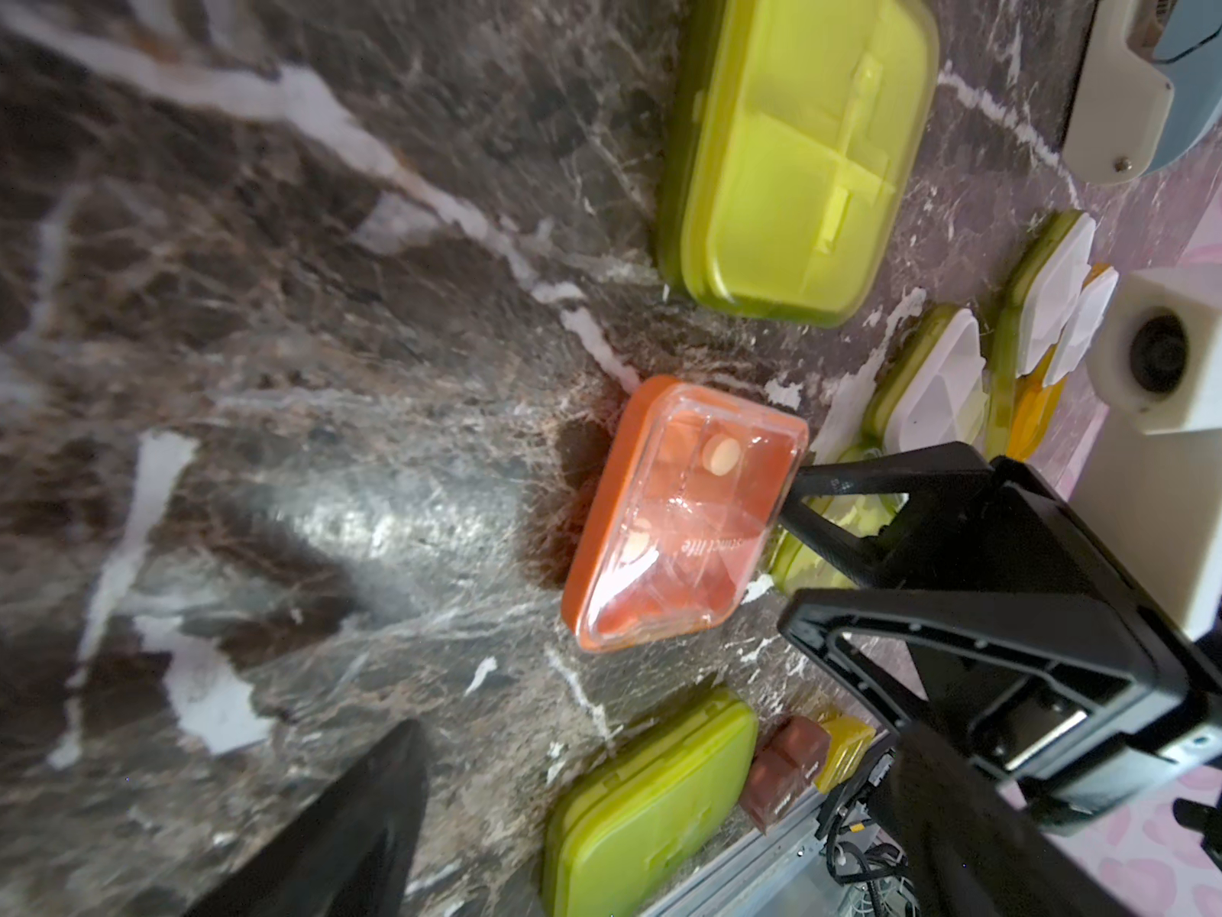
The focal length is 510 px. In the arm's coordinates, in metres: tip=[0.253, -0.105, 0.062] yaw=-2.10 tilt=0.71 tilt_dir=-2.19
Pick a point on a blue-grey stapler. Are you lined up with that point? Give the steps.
Blue-grey stapler: at (1172, 52)
Spot straight below the gripper: (522, 583)
Error right in the picture ≈ 0.287 m
Error up in the picture ≈ 0.117 m
Picture right, in the arm's axes = (cos(yaw), sin(yaw)) = (cos(-2.10), sin(-2.10)) = (-0.505, -0.863)
Picture up, in the arm's axes = (-sin(yaw), cos(yaw)) = (0.863, -0.505)
Move = error right * picture right + error up * picture up = 0.287 * (-0.505, -0.863) + 0.117 * (0.863, -0.505) = (-0.044, -0.307) m
Goal = tip + move = (0.253, -0.105) + (-0.044, -0.307) = (0.209, -0.412) m
Length of the move = sqrt((-0.044)^2 + (-0.307)^2) = 0.310 m
Lined up (within 0.02 m)? 0.310 >= 0.02, so no
